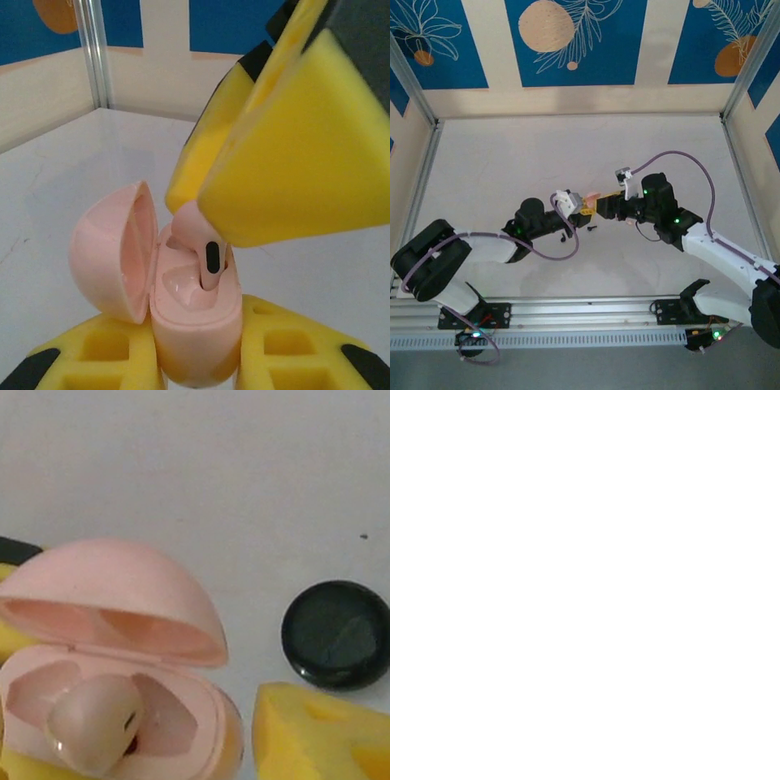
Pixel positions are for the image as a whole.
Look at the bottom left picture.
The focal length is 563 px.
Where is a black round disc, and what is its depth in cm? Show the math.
Pixel: (340, 633)
Endpoints: (298, 595), (379, 676)
Span in the image = √((379 - 298)² + (676 - 595)²) = 115 px
Actual span ≈ 4.8 cm
Depth = focal length · actual span / span in the image = 563 · 4.8 / 115 = 23.5 cm
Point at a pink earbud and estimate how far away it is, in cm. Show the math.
Pixel: (92, 726)
Endpoints: (69, 764), (118, 675)
Span in the image = √((118 - 69)² + (764 - 675)²) = 102 px
Actual span ≈ 1.6 cm
Depth = focal length · actual span / span in the image = 563 · 1.6 / 102 = 8.8 cm
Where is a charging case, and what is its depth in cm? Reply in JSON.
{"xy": [188, 743], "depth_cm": 9.2}
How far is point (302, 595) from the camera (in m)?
0.261
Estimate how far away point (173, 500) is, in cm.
35.7
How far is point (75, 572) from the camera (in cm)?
9.8
